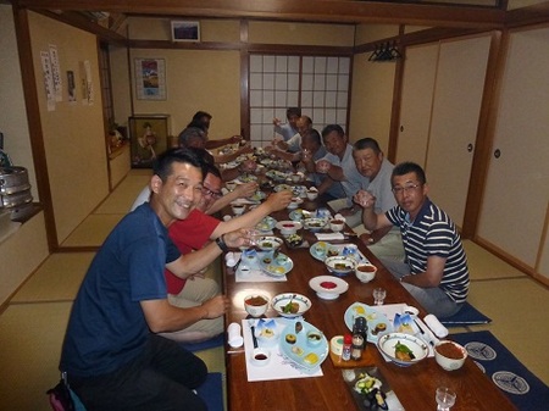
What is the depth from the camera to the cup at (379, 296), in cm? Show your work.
Edge pixels: (379, 287), (379, 305)
Real size across the line of sight ≈ 8.7 cm
Size in the image = 305 − 287 = 18 px
Focal length ≈ 400 px
Depth = focal length × real size ÷ size in the image = 400 × 8.7 ÷ 18 = 193.3 cm
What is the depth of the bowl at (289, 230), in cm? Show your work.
Edge pixels: (275, 227), (302, 227)
Real size across the line of sight ≈ 18.1 cm
Size in the image = 302 − 275 = 27 px
Depth = focal length × real size ÷ size in the image = 400 × 18.1 ÷ 27 = 268.1 cm
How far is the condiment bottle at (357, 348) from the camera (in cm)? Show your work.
Edge pixels: (358, 334), (356, 360)
Real size across the line of sight ≈ 9.5 cm
Size in the image = √((358 − 356)² + (360 − 334)²) = 26 px
Depth = focal length × real size ÷ size in the image = 400 × 9.5 ÷ 26 = 146.2 cm
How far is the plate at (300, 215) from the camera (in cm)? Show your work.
Edge pixels: (288, 215), (315, 215)
Real size across the line of sight ≈ 21.8 cm
Size in the image = 315 − 288 = 27 px
Depth = focal length × real size ÷ size in the image = 400 × 21.8 ÷ 27 = 323.0 cm
